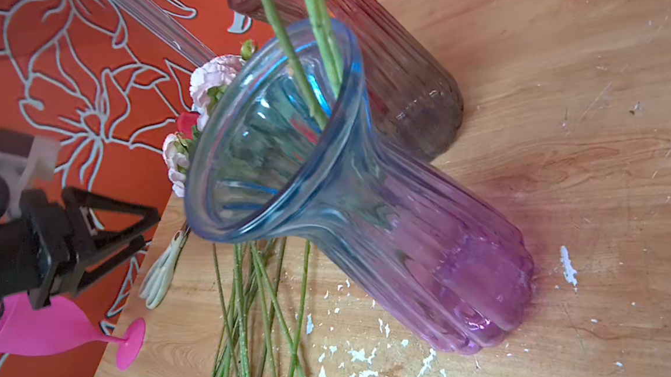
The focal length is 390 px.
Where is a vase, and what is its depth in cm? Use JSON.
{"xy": [335, 186], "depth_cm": 14.6}
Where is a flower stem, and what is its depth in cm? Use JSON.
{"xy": [300, 69], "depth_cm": 18.0}
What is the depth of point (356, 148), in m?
0.148
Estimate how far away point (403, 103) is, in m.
0.349
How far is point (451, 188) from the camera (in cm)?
22.6
